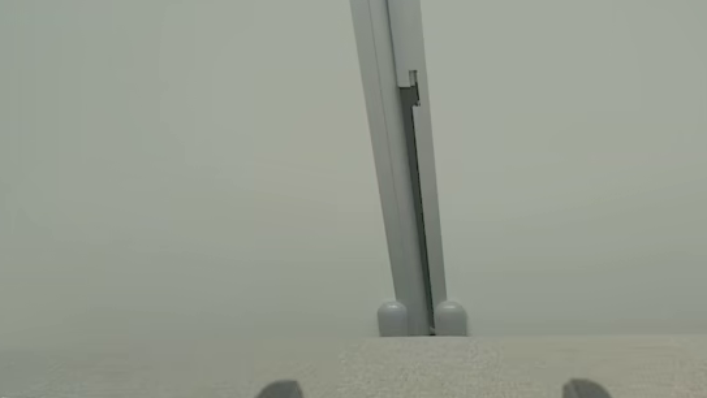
At what distance from the camera does the spot at (229, 194) appear? Use centimetres. -> approximately 79.4 centimeters
Depth of the spot at (296, 371) from the viewer? Use centimetres. -> approximately 41.8 centimeters
Is the spot at (7, 96) in front of the spot at (632, 132), as seen from the camera? Write 1 for yes and 0 for no. -> 0
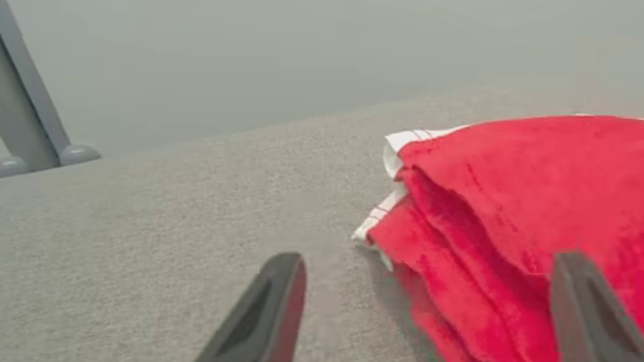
At what distance from the camera does the spot at (477, 0) appear? Use centimetres. -> approximately 67.0 centimeters
Depth of the spot at (56, 159) from the viewer? Use centimetres. -> approximately 73.6 centimeters
Is the spot at (195, 48) in front of the spot at (242, 352), as seen from the camera? Write 1 for yes and 0 for no. -> 0
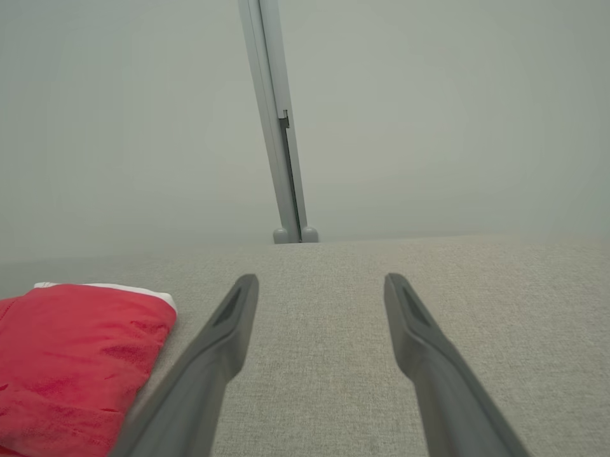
At what distance from the camera does the spot at (54, 25) appear? Use centimetres. -> approximately 64.0 centimeters
Depth of the spot at (408, 325) from the viewer? Use centimetres. -> approximately 8.2 centimeters
Is the spot at (394, 420) in front of the spot at (420, 54), as seen from the camera? Write 1 for yes and 0 for no. -> 1
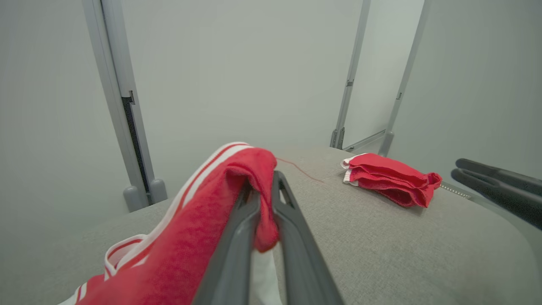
At what distance from the camera does the spot at (66, 128) appear? Use centimetres. -> approximately 44.8 centimeters
Depth of the spot at (405, 228) from the viewer? Use centimetres. -> approximately 32.5 centimeters
Is the spot at (421, 281) in front of the spot at (471, 136), as seen from the camera? Write 1 for yes and 0 for no. -> 1
